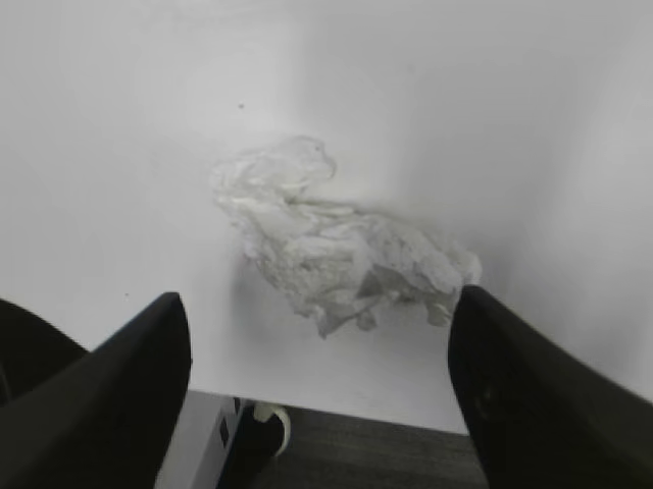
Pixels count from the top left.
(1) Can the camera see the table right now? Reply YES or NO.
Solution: YES
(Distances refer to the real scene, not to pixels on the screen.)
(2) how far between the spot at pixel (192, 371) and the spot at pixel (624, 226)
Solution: 158 mm
